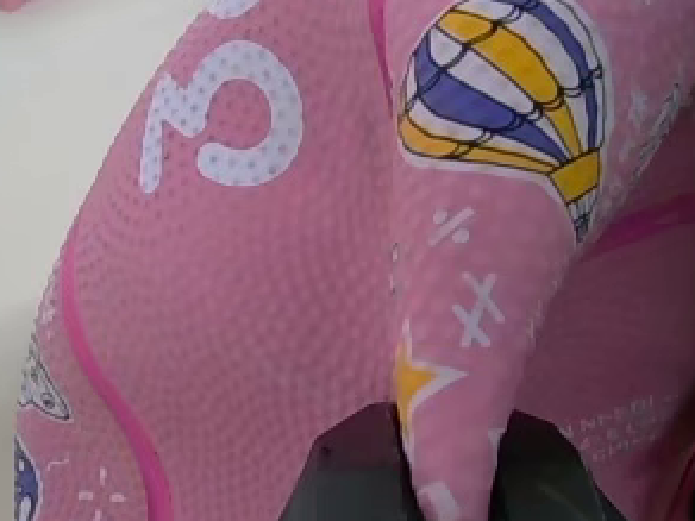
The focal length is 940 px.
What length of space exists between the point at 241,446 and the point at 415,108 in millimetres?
50

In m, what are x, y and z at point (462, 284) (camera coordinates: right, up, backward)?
(0.009, -0.002, -0.076)

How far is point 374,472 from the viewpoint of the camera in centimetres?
7.3

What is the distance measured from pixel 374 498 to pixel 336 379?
1.50 inches

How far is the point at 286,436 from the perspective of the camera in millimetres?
110

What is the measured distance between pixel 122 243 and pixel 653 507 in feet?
0.272

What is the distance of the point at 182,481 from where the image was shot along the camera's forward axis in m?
0.120

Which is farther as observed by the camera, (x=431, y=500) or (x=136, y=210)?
(x=136, y=210)

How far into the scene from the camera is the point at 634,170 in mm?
88

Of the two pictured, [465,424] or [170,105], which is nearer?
[465,424]

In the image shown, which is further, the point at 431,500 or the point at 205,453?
the point at 205,453

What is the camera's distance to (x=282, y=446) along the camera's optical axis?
11.1 centimetres

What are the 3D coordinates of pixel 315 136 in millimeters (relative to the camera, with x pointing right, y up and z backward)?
(-3, 14, -108)

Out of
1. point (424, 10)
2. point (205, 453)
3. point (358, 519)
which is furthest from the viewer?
point (205, 453)

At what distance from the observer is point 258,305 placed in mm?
112

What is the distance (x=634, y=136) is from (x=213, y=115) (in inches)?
2.01

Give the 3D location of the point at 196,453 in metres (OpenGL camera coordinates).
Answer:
(-0.019, -0.025, -0.119)

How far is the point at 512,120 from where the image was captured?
3.19 inches

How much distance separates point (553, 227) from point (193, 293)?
0.173 feet

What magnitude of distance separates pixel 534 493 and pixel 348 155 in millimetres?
47

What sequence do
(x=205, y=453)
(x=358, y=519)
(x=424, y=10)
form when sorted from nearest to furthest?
(x=358, y=519)
(x=424, y=10)
(x=205, y=453)

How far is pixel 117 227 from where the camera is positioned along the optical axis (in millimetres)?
124

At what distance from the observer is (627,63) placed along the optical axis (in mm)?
86
